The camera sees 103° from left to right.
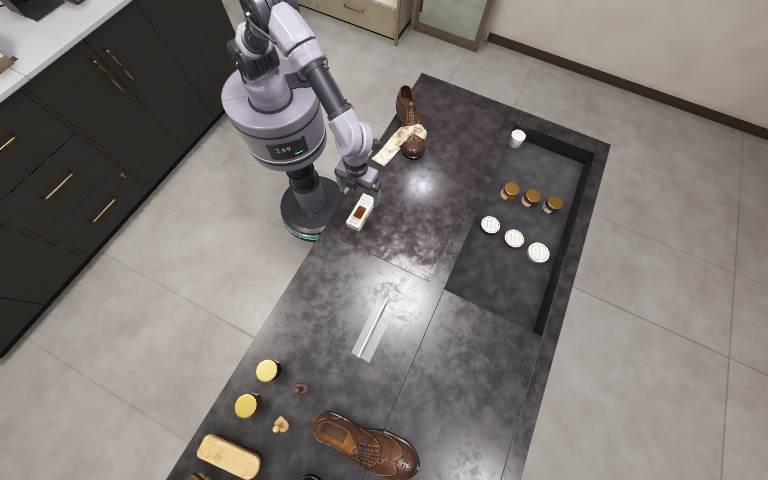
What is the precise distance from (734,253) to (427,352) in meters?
2.617

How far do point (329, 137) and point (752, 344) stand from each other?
314.3 centimetres

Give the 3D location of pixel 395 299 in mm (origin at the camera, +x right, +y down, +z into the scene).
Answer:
(38, 196, 1007)

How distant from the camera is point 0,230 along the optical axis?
58.19 inches

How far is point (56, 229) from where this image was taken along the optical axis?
1.694 meters

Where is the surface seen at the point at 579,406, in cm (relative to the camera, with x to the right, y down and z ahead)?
(112.6, 95.9, 175.9)

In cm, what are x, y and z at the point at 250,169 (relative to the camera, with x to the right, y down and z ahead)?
(-99.8, -52.7, 228.3)

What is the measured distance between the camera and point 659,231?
218.5cm

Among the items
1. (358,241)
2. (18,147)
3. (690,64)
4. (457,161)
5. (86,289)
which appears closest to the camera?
(358,241)

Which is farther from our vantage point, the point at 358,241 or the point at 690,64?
the point at 690,64

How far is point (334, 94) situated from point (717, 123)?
3538 millimetres

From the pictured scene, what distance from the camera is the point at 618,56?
8.227ft

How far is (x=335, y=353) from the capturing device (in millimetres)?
941

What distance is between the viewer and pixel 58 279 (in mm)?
1816

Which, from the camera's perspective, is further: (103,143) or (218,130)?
(218,130)

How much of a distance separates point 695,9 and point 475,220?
2.474m

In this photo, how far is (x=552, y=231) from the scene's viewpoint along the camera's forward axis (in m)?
1.196

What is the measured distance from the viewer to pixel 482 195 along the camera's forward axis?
3.806 feet

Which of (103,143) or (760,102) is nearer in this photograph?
(103,143)

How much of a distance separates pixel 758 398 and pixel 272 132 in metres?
2.998

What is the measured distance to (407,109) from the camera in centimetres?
116.8

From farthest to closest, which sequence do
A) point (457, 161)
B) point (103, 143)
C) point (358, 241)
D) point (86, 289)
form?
point (86, 289) → point (103, 143) → point (457, 161) → point (358, 241)

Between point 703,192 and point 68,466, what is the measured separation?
4.408 meters
